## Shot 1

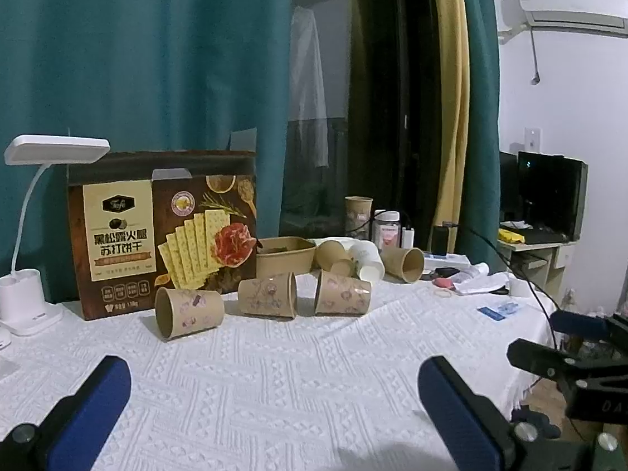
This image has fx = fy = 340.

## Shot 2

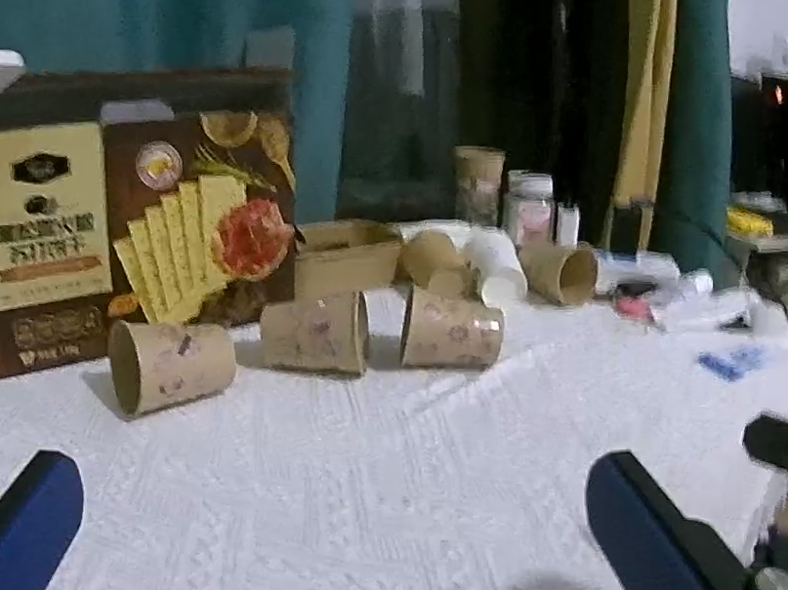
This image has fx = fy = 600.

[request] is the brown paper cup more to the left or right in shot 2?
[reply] left
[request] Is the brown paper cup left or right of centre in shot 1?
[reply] left
